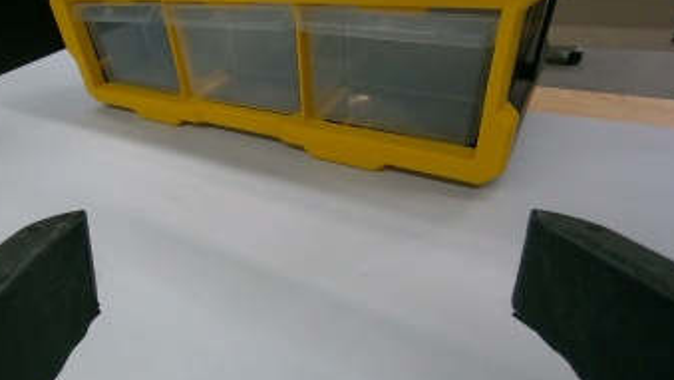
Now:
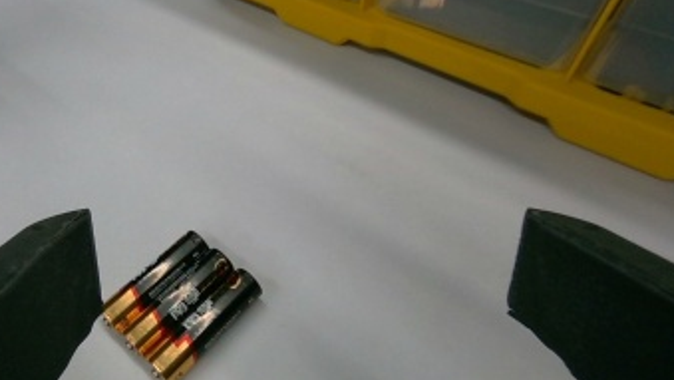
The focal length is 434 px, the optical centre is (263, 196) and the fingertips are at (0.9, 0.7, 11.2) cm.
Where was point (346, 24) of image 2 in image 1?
[177, 110]
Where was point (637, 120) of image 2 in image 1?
[347, 135]
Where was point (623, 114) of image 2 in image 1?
[339, 133]
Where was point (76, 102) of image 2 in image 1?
out of view
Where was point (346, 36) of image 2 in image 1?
[180, 118]
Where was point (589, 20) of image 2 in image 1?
[297, 79]
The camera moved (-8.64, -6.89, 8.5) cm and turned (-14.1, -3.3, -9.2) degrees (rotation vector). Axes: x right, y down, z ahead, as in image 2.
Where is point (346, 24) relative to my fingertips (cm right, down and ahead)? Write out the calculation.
Match in image 1: (177, 110)
Lens distortion: small
With the camera's turn undone = (177, 110) rotated by (14.1, 3.3, 9.2) degrees = (221, -20)
Disparity in x = 221 - 346 = -125 px
Pixels from centre = 221 - 263 = -42 px
Depth = (focal length * move right - pixels from centre * move ahead) / disparity = (434 * (-8.64) - (-42) * 8.5) / (-125) = (-3749.76 - (-357)) / (-125) = -3392.76 / (-125) = 27.1 cm
Right of the camera = (x - centre x) * depth / focal length = (346 - 263) * 27.1 / 434 = 5.2 cm
Down from the camera = (y - centre y) * depth / focal length = (24 - 196) * 27.1 / 434 = -10.7 cm
Offset = (right, down, depth) - fingertips = (5.2, -10.7, 27.1) - (0.9, 0.7, 11.2) = (4.3, -11.4, 15.9) cm
Between the fingers? no
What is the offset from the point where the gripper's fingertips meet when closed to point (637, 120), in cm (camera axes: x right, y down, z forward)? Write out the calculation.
Match in image 1: (347, 135)
Lens distortion: small
With the camera's turn undone = (347, 135) rotated by (14.1, 3.3, 9.2) degrees = (398, 37)
Disparity in x = 398 - 637 = -239 px
Pixels from centre = 398 - 263 = 135 px
Depth = (focal length * move right - pixels from centre * move ahead) / disparity = (434 * (-8.64) - 135 * 8.5) / (-239) = (-3749.76 - 1147.5) / (-239) = -4897.26 / (-239) = 20.5 cm
Right of the camera: about 17.9 cm
Down from the camera: about -3.6 cm
Offset = (right, down, depth) - fingertips = (17.9, -3.6, 20.5) - (0.9, 0.7, 11.2) = (17.0, -4.3, 9.3) cm
Between the fingers? no
